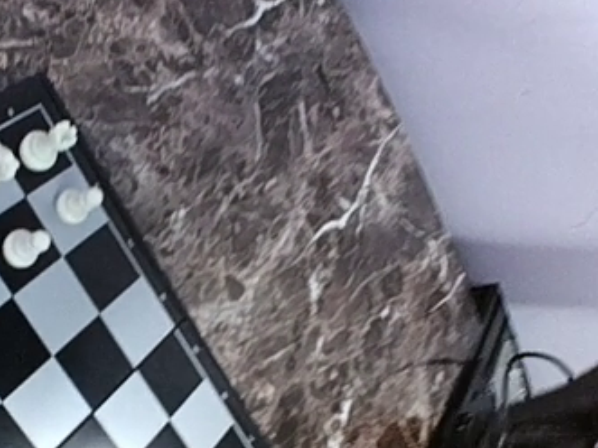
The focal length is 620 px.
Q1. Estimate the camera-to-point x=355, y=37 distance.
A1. About 0.551 meters.

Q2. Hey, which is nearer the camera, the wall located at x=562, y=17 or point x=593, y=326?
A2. The wall located at x=562, y=17.

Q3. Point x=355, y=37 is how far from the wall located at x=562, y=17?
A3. About 0.199 meters.

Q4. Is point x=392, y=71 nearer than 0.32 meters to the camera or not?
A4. No.

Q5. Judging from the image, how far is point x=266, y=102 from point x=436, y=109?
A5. About 0.267 meters.

